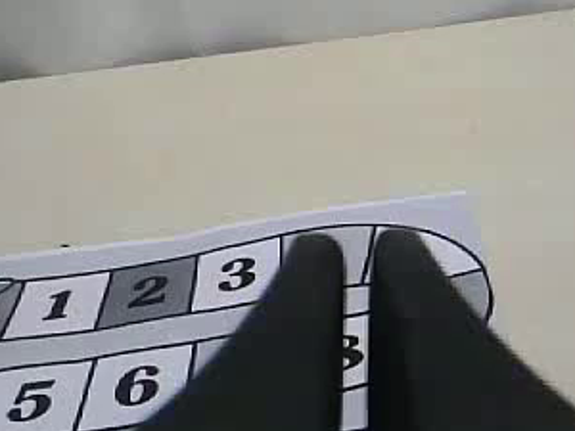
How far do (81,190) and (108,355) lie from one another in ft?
0.526

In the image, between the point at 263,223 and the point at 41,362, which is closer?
the point at 41,362

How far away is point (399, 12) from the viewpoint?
2.372 feet

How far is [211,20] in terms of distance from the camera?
732mm

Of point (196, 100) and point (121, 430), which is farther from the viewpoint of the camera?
point (196, 100)

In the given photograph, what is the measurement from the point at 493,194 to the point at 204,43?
0.316m

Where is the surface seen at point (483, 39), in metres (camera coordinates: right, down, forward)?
(0.146, -0.130, 0.689)

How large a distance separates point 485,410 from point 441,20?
0.677m

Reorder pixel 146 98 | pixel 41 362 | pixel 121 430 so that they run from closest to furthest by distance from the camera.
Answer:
pixel 121 430 < pixel 41 362 < pixel 146 98

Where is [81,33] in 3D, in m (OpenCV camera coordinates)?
(-0.163, -0.144, 0.743)

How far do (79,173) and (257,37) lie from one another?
0.202 meters

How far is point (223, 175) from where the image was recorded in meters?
0.581

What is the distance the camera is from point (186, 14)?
2.397 ft

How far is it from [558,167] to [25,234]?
0.308 meters

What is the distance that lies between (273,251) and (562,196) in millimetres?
158

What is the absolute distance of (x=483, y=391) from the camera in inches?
3.16

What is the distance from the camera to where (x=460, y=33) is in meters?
0.705

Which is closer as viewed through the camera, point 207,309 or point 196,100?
point 207,309

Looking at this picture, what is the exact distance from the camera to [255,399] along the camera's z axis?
8.0 centimetres

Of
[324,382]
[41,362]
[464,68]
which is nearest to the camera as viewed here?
[324,382]

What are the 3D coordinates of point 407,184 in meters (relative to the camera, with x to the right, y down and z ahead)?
(0.068, -0.017, 0.539)

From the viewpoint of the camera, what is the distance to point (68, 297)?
19.86 inches

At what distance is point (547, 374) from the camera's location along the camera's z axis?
40.3 cm
